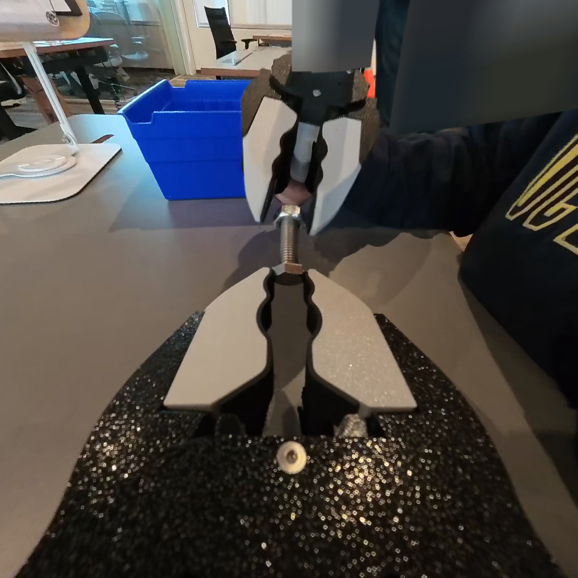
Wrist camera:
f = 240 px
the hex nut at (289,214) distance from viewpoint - 13.2 cm
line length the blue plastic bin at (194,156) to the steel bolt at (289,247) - 24.4 cm
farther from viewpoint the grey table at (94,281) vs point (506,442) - the grey table at (94,281)
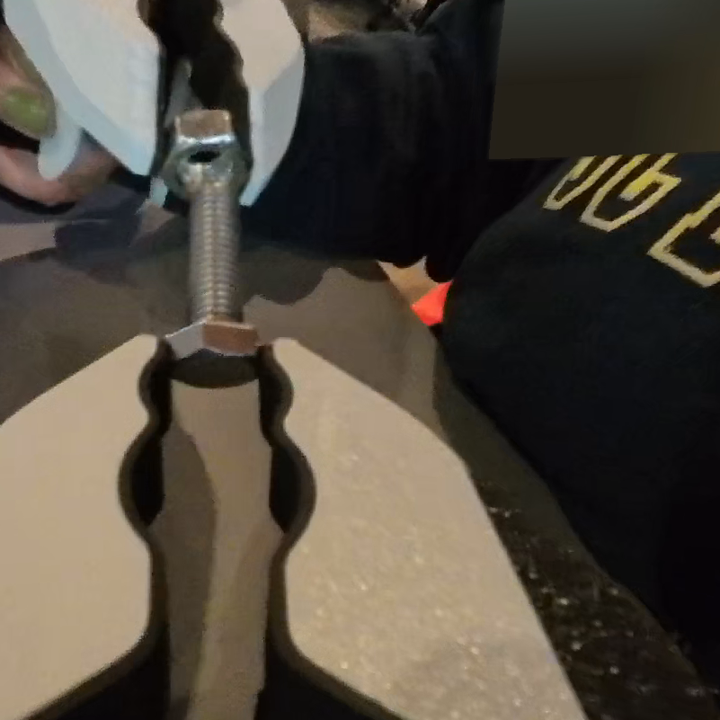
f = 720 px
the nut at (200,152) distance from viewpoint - 13.6 cm
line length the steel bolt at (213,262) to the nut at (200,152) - 2.5 cm
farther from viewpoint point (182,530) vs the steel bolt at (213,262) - point (182,530)
